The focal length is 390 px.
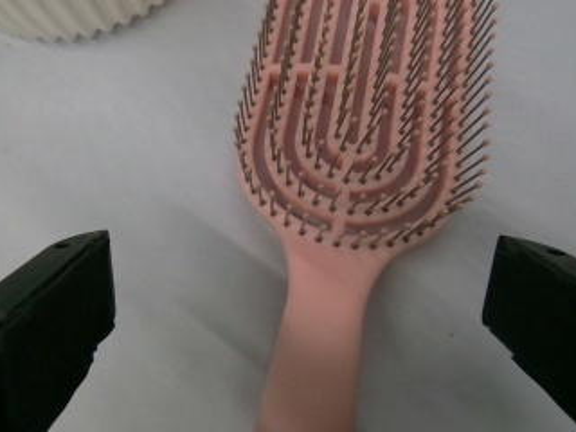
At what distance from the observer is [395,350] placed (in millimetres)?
119

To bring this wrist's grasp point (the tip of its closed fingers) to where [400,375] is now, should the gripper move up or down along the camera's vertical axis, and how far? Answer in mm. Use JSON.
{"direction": "down", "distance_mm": 40}

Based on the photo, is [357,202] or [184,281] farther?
[184,281]

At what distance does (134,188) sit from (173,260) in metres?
0.029

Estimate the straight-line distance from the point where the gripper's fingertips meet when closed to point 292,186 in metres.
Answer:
0.015

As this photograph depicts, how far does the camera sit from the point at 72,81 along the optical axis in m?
0.140

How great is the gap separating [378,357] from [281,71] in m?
0.094

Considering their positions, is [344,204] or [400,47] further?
[400,47]

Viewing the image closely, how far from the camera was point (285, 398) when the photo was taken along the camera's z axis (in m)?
0.096

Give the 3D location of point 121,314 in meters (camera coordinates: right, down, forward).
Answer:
(-0.053, 0.031, 0.120)

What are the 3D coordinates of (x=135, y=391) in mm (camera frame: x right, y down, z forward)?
(-46, 53, 115)

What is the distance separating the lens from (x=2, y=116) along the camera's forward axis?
136 mm

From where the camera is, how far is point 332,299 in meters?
0.101

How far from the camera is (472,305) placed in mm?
122

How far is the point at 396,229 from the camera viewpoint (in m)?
0.110

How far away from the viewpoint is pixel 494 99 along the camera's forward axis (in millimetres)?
138

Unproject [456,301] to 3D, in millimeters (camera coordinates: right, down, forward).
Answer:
(51, 26, 122)

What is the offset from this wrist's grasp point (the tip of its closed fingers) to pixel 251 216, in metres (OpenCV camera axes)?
(-0.012, -0.006, 0.015)

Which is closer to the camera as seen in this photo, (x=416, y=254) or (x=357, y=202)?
(x=357, y=202)

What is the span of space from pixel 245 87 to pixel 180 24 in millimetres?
39

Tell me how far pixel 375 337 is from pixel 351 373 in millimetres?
24

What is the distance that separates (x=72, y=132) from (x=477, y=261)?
0.469ft

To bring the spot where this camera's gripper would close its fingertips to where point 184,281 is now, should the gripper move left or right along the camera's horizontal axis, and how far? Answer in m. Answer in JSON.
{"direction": "left", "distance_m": 0.033}

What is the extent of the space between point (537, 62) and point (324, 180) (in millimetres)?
92

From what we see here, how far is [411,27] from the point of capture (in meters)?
0.132
